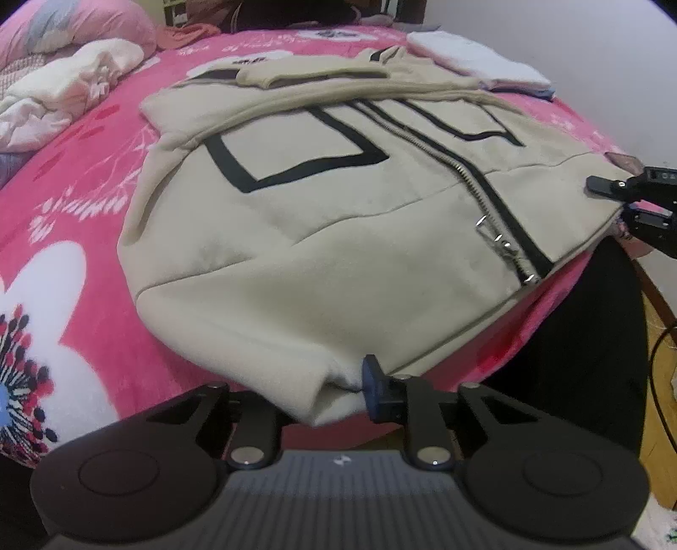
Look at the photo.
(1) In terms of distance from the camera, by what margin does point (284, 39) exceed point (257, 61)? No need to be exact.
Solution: 120 millimeters
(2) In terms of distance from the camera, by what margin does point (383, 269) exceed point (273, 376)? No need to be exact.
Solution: 76 millimeters
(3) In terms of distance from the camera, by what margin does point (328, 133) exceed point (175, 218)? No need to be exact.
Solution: 66 millimeters
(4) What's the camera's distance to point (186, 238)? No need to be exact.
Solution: 163 millimeters
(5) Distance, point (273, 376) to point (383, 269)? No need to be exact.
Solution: 94 millimeters
